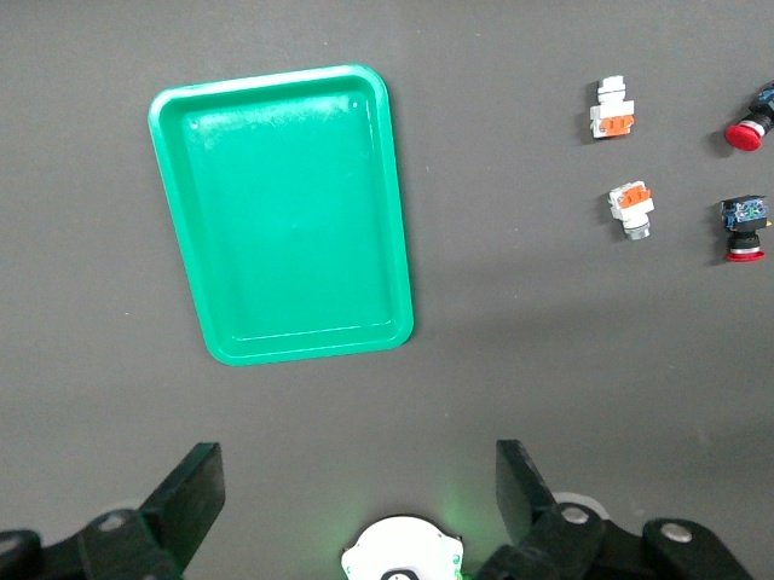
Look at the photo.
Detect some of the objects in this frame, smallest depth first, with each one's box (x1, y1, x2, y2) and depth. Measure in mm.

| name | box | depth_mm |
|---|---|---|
| white and orange connector | [590, 76, 635, 139] | 510 |
| white and orange connector | [610, 181, 654, 240] | 540 |
| black and red component | [721, 196, 770, 262] | 542 |
| green plastic tray | [149, 65, 414, 366] | 559 |

